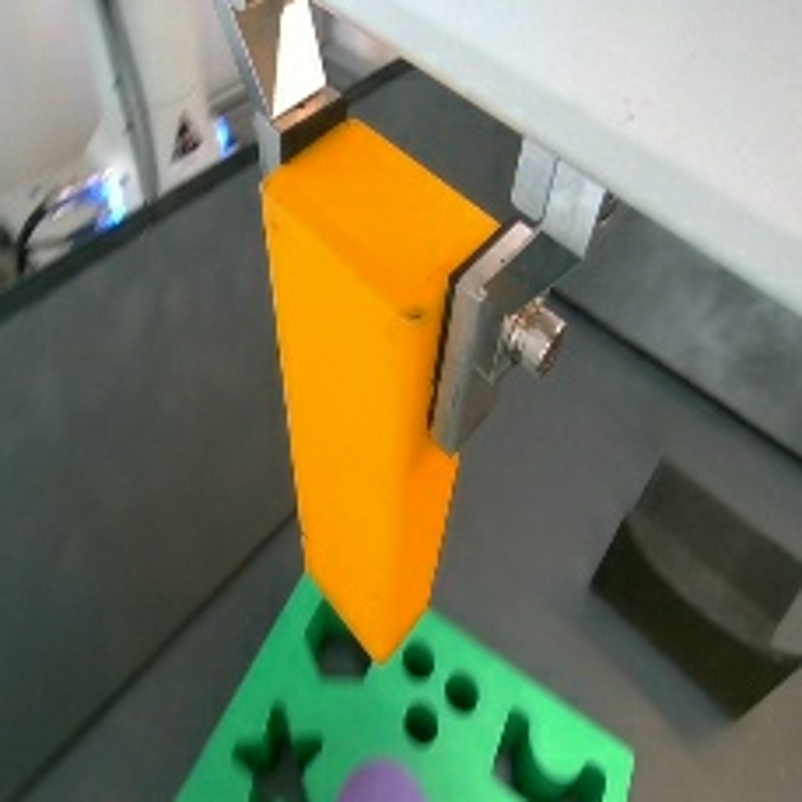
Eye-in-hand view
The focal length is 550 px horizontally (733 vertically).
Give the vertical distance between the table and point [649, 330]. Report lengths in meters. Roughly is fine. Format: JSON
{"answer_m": 0.02}

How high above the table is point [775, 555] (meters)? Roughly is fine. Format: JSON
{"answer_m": 0.03}

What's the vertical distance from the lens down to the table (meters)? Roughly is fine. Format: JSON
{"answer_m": 0.40}

